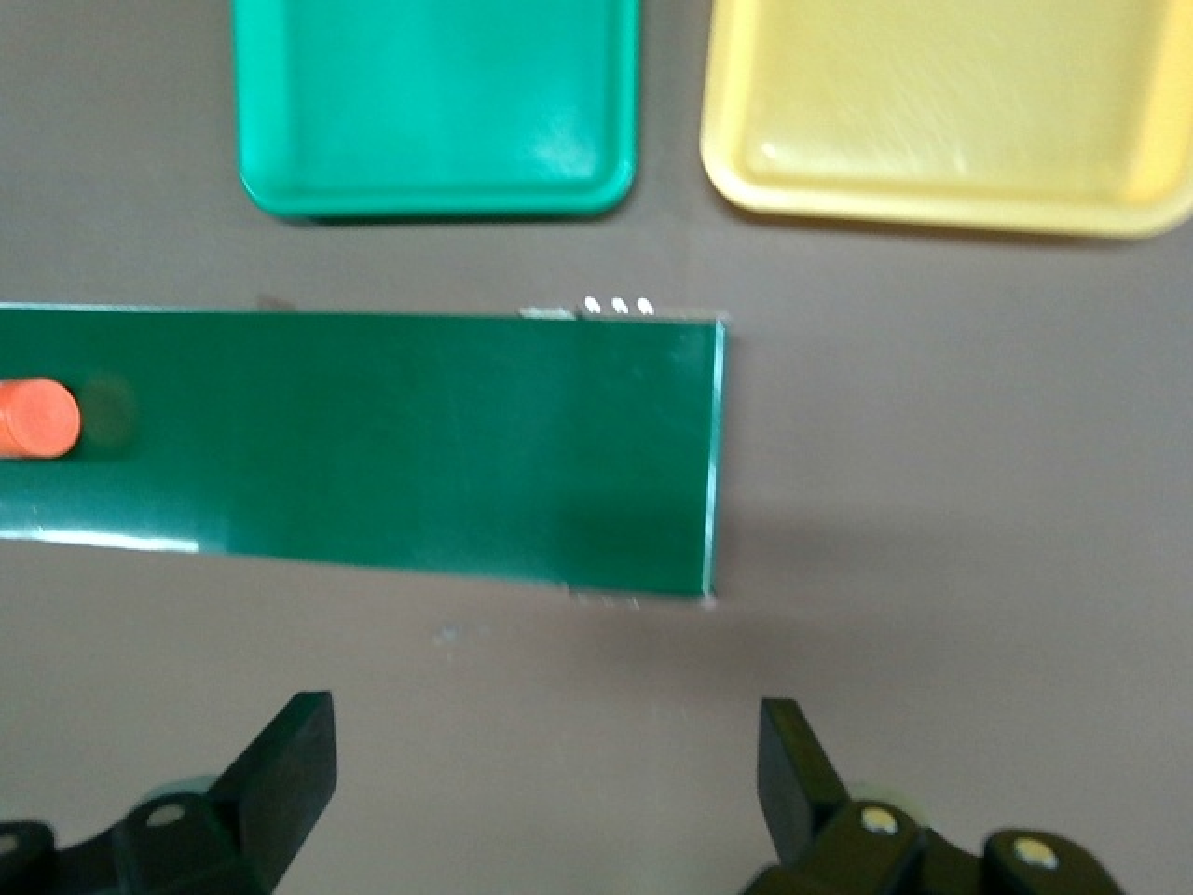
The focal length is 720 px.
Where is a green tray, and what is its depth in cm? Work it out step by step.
Position in the image: (438, 196)
Edges: (235, 110), (636, 110)
Apparent size = 636 - 235 = 401 px
True size ≈ 25.5 cm
Depth = focal length · true size / apparent size = 720 · 25.5 / 401 = 45.8 cm
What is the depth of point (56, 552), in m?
0.547
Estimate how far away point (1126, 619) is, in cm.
43.0
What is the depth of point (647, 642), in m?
0.480
